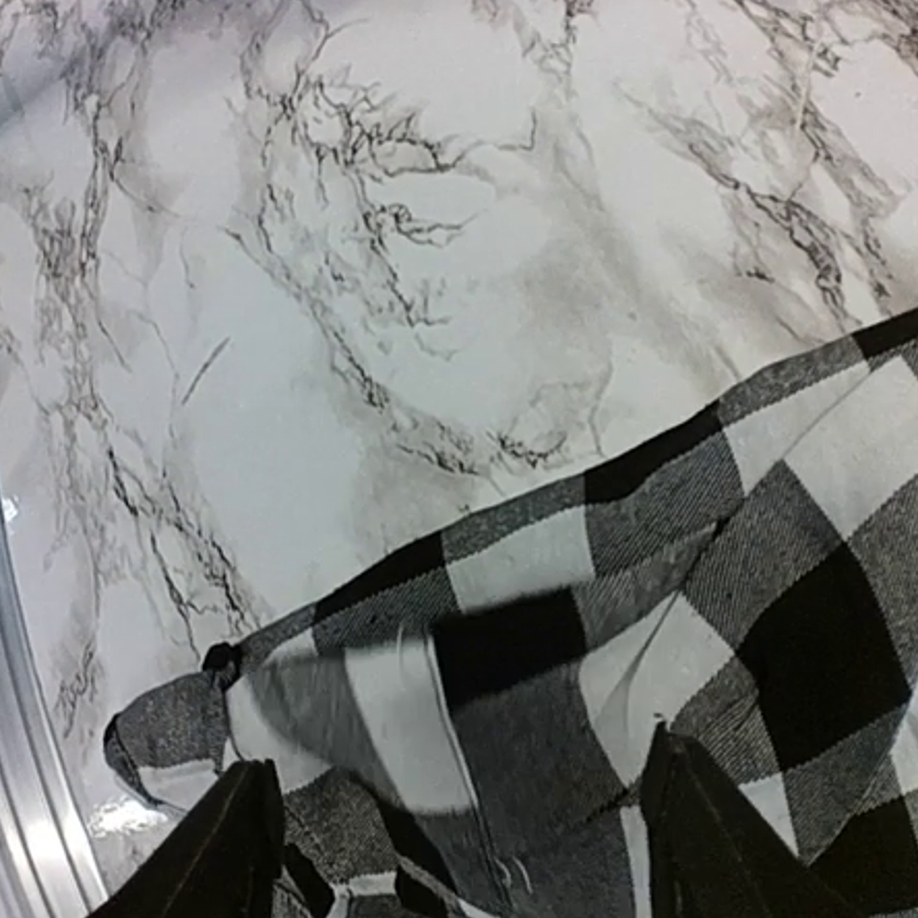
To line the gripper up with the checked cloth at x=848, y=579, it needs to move 93 millimeters right.
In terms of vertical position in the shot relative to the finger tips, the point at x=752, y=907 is further down.
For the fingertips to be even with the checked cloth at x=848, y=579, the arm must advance 52 millimeters.
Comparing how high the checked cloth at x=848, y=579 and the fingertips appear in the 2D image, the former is higher.
